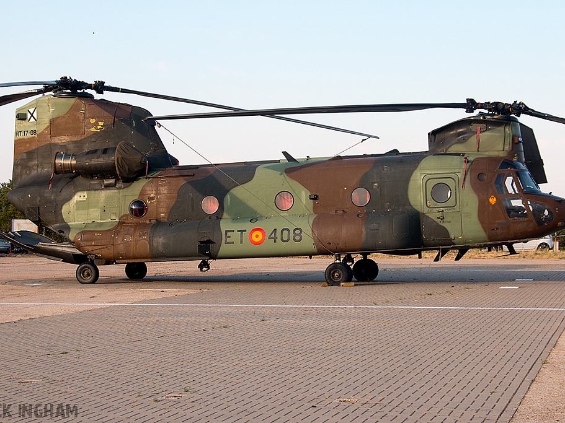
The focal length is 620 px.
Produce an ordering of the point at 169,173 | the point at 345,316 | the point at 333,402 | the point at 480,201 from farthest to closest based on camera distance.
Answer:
the point at 169,173 → the point at 480,201 → the point at 345,316 → the point at 333,402

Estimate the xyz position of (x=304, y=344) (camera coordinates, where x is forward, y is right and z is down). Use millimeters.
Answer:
(8660, 305, 1859)

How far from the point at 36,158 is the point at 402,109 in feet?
40.2

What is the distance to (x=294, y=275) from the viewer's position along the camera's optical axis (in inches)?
897

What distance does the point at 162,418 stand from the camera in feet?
17.5

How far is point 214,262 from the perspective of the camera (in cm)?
3375

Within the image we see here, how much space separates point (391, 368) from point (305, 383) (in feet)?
3.88

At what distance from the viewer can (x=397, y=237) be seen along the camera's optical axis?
16065 millimetres

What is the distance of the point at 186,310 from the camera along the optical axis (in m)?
12.4

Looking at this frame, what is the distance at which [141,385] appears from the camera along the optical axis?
6.51m

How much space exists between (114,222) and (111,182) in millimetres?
1271

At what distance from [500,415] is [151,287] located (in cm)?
1453

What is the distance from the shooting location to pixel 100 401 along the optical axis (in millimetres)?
5895

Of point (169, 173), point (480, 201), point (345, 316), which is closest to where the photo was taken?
point (345, 316)

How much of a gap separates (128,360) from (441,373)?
12.5ft

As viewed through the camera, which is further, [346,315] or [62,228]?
[62,228]

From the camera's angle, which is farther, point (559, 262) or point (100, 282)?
point (559, 262)

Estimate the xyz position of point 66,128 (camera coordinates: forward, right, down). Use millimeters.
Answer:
(19939, -6938, -2664)

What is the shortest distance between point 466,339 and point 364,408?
3.79 meters

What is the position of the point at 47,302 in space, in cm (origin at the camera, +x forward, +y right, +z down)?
(1434, -542, 210)

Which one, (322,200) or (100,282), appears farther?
(100,282)

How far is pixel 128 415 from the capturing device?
5.44 m

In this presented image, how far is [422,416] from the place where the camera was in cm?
525
